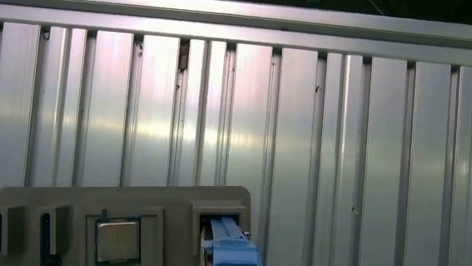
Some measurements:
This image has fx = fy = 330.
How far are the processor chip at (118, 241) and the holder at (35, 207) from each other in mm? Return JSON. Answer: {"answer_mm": 74}
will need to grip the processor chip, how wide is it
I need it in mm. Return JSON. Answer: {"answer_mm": 32}
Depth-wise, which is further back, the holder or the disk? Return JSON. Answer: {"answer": "holder"}
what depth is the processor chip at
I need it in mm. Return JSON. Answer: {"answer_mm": 258}
